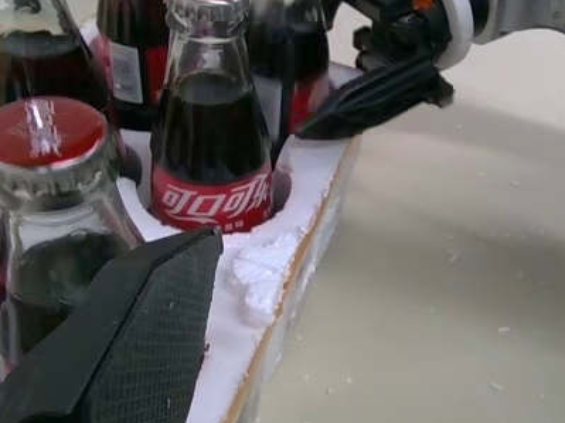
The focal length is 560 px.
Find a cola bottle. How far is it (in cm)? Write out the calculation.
Pixel: (210, 135)
Opposite edges: (162, 101), (258, 101)
Apparent size = 258 - 162 = 96 px
Actual size ≈ 3.6 cm
Distance from the camera = focal length * actual size / apparent size = 560 * 3.6 / 96 = 21.0 cm
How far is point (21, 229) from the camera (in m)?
0.131
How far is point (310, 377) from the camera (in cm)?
28.8
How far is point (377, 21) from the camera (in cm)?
29.6
